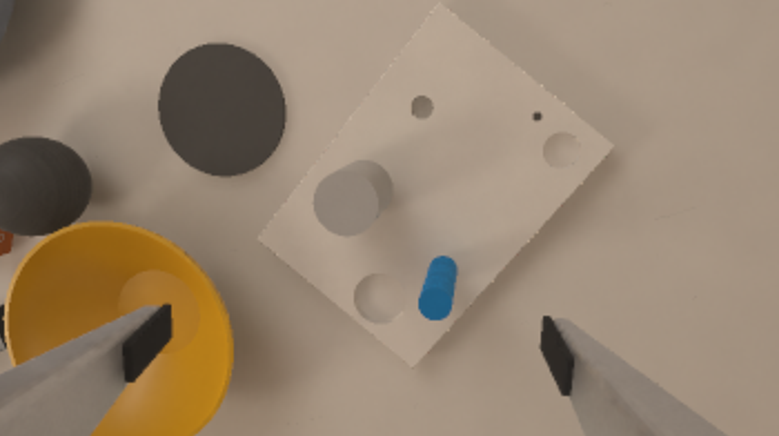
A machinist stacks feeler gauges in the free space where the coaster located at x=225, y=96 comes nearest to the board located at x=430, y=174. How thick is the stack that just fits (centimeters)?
3 centimetres
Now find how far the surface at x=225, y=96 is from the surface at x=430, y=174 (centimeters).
15 centimetres
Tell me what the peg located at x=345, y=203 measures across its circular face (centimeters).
4 centimetres
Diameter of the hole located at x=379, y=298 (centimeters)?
4 centimetres
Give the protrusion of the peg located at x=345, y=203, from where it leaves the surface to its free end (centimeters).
5 centimetres
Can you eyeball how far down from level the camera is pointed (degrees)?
74°
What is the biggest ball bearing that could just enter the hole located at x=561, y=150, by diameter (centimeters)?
2 centimetres
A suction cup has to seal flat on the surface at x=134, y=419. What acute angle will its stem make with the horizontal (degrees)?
40°
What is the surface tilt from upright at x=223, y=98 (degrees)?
90°
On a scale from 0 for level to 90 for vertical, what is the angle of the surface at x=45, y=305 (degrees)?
50°
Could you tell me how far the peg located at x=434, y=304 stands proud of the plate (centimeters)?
6 centimetres
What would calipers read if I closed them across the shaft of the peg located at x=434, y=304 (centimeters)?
2 centimetres
